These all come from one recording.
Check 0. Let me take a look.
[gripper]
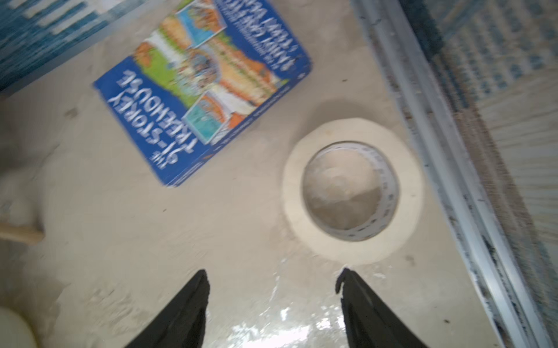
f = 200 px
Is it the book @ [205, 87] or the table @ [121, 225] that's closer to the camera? book
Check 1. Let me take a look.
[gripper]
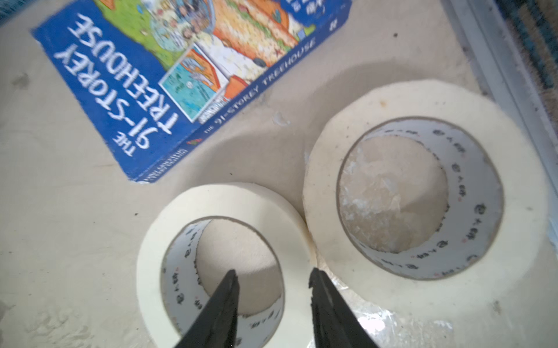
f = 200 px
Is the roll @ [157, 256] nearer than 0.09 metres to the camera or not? No.
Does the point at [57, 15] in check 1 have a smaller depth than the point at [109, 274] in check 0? Yes.
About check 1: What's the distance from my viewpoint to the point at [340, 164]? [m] 0.112
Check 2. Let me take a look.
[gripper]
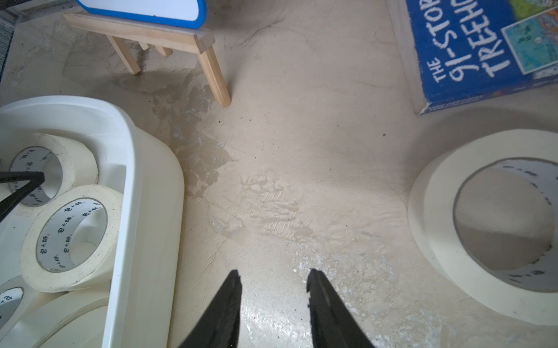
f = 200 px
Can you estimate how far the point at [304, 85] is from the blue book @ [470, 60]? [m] 0.143
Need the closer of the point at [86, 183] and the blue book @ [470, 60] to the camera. blue book @ [470, 60]
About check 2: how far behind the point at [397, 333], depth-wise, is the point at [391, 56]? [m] 0.029
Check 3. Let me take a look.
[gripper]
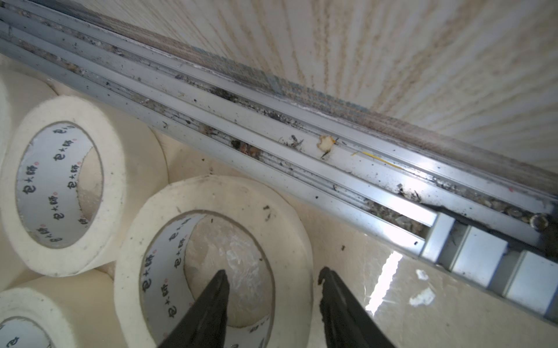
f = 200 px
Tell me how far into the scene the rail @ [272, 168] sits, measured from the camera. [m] 0.155
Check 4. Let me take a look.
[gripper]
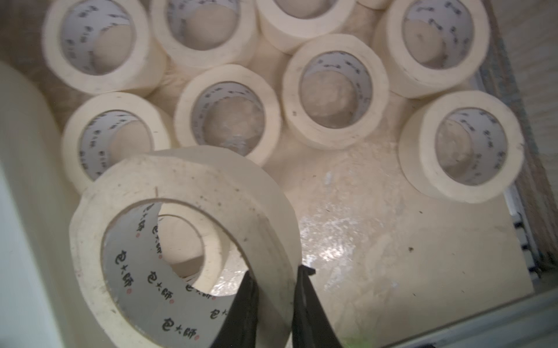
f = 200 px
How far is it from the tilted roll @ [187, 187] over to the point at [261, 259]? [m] 0.040
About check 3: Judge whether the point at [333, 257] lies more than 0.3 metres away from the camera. No.
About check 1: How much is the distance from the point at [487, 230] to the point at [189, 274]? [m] 0.189
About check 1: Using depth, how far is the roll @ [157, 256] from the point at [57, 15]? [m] 0.186
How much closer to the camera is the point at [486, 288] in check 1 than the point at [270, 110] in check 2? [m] 0.139
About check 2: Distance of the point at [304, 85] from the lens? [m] 0.226
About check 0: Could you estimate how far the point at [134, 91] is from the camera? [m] 0.212
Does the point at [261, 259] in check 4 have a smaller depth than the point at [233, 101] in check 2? Yes.
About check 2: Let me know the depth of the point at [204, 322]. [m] 0.064
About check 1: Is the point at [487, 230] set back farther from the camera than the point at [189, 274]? No.
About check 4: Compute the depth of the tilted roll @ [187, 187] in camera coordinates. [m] 0.078
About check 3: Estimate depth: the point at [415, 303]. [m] 0.113
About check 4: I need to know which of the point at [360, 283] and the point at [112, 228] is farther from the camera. point at [360, 283]
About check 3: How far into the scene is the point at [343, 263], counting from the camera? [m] 0.123
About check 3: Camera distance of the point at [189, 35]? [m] 0.152
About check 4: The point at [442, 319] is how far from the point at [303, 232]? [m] 0.204
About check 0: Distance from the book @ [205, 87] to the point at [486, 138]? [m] 0.294
